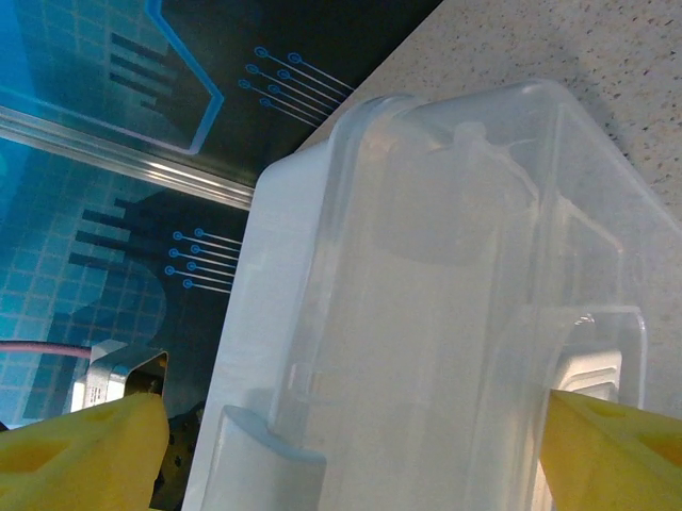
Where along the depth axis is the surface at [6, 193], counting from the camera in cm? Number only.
72.2
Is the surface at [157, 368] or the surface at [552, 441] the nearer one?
surface at [552, 441]
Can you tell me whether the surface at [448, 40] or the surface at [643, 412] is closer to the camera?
surface at [643, 412]
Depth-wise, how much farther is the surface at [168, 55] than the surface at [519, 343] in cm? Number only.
46.6
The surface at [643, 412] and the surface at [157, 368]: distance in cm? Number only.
24.1
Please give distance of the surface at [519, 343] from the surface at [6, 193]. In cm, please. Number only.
90.1
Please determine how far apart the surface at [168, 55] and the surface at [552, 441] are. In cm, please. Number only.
62.3
